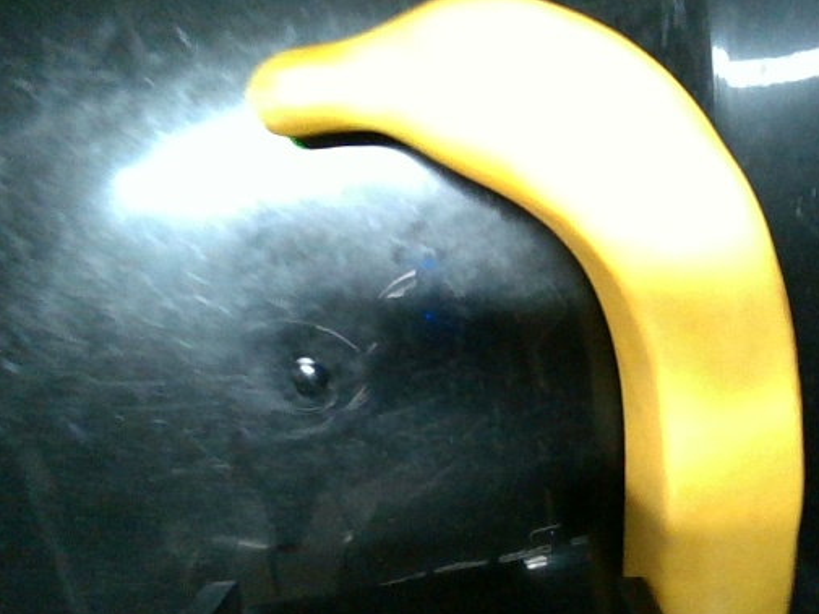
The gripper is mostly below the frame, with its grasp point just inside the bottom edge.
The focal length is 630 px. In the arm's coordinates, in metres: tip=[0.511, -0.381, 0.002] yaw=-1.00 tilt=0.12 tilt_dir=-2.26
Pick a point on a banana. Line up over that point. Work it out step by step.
Banana: pixel (518, 91)
Going straight down, the gripper lands at: (431, 576)
Gap right in the picture ≈ 0.021 m
Gap up in the picture ≈ 0.120 m
Picture right, in the arm's axes = (cos(yaw), sin(yaw)) = (cos(-1.00), sin(-1.00)) = (0.540, -0.841)
Picture up, in the arm's axes = (-sin(yaw), cos(yaw)) = (0.841, 0.540)
Move = gap right × picture right + gap up × picture up = 0.021 × (0.540, -0.841) + 0.120 × (0.841, 0.540) = (0.112, 0.047) m
New position = tip + move = (0.511, -0.381) + (0.112, 0.047) = (0.623, -0.334) m
Length of the move = √(0.112² + 0.047²) = 0.121 m
Lined up before moving (within 0.02 m)? 0.121 ≥ 0.02, so no
